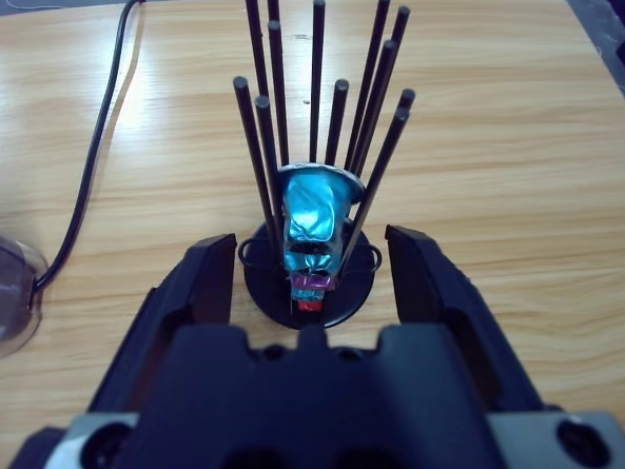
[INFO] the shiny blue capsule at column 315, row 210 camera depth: 0.10 meters
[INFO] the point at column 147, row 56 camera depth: 0.35 meters
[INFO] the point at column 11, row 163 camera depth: 0.29 meters
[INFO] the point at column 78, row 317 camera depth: 0.24 meters
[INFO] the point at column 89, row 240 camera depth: 0.27 meters
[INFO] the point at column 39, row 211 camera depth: 0.28 meters
